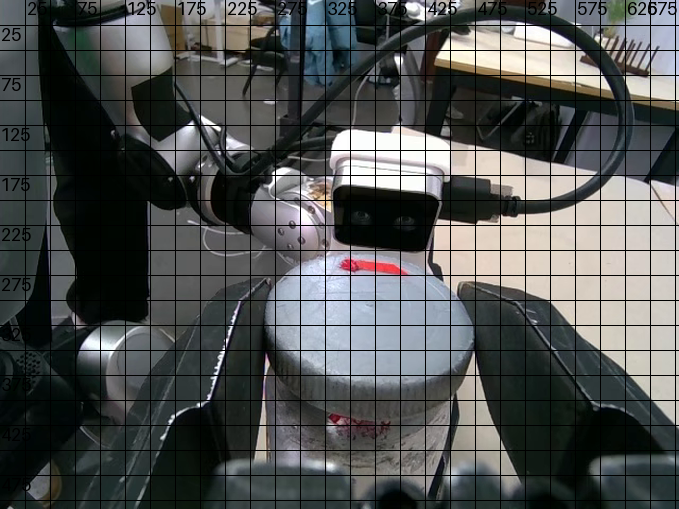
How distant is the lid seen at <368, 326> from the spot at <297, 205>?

The 3D distance between the spot at <297, 205> and the lid seen at <368, 326> comes to 8.6 in.

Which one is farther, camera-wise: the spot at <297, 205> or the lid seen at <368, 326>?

Out of the spot at <297, 205> and the lid seen at <368, 326>, the one further from the camera is the spot at <297, 205>.

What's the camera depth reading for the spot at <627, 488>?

Seen from the camera, the spot at <627, 488> lies at a depth of 2.1 in.

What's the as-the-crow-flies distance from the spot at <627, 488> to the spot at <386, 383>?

The 3D distance between the spot at <627, 488> and the spot at <386, 383> comes to 1.4 in.

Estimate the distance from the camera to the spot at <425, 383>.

Measured from the camera, the spot at <425, 383> is 3.0 in away.

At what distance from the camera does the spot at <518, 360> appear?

The picture puts the spot at <518, 360> at a depth of 2.9 in.

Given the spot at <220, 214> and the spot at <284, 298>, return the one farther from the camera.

Out of the spot at <220, 214> and the spot at <284, 298>, the one further from the camera is the spot at <220, 214>.

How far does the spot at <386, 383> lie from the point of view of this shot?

The estimated depth of the spot at <386, 383> from the camera is 3.0 in.

